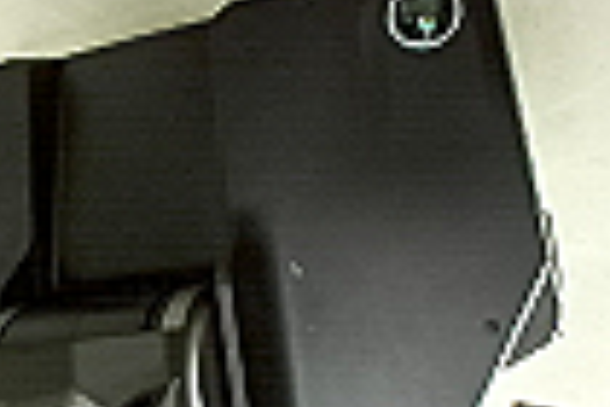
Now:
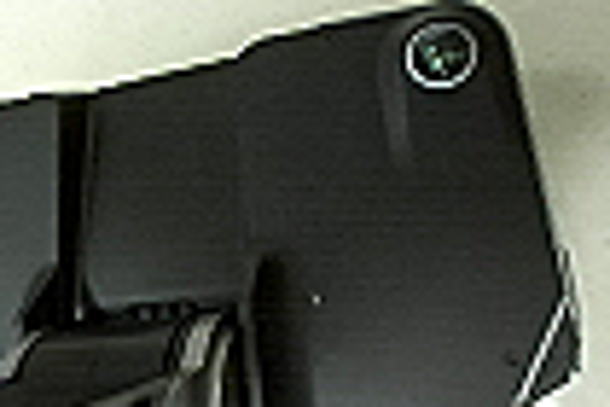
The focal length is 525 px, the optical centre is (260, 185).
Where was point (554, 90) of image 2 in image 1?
out of view
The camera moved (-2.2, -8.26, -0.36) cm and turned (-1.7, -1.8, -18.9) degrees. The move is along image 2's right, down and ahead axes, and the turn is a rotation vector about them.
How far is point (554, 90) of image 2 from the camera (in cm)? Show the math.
In image 1: out of view, so can't triangulate
Depth by eye ≈ 63.6 cm
